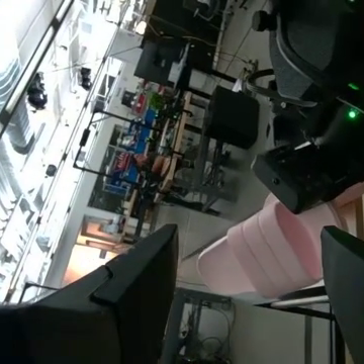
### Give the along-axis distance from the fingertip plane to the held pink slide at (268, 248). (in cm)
Roughly 19.8cm.

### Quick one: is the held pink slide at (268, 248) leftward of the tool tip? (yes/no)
no

